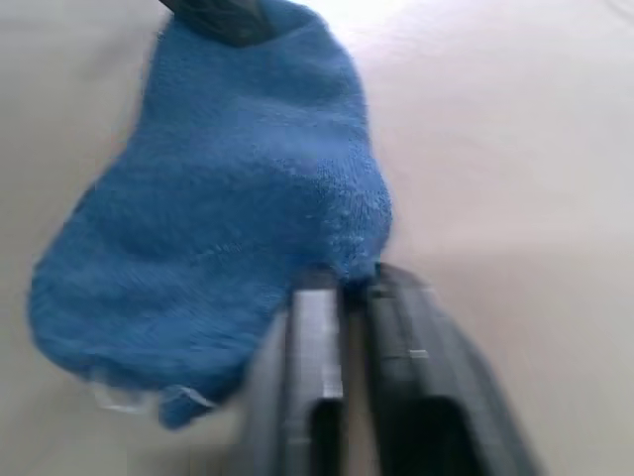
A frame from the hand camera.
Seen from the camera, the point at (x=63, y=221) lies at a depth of 10.5 cm.
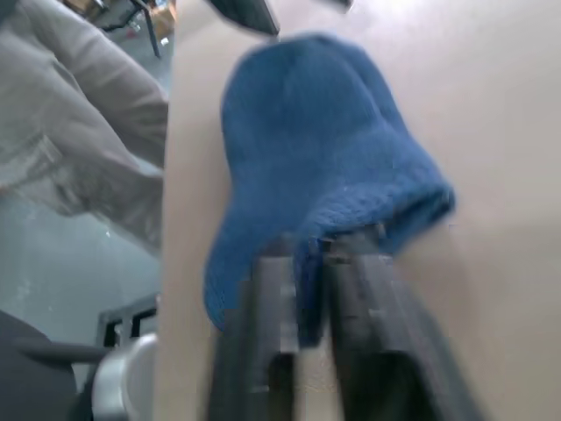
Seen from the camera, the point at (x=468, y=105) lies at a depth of 15.6 cm.
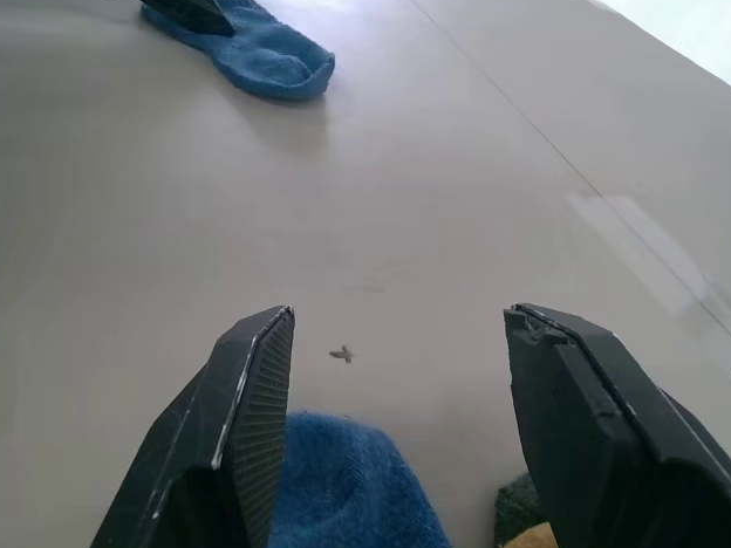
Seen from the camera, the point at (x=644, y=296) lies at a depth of 25.2 cm.
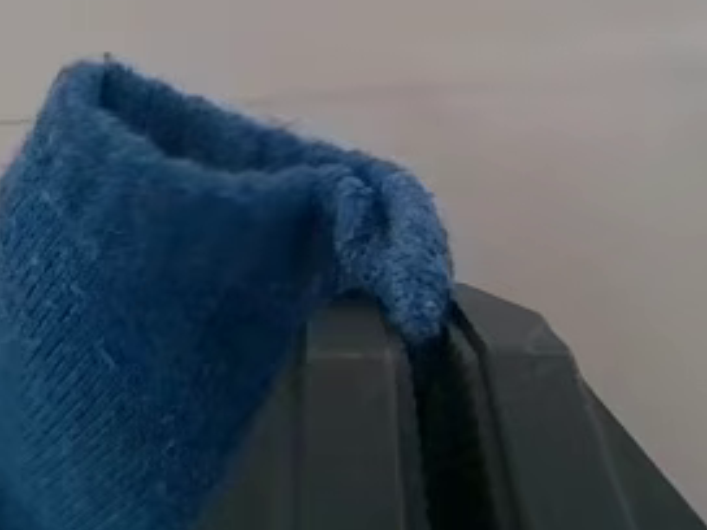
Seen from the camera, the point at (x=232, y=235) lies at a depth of 9.7 cm.
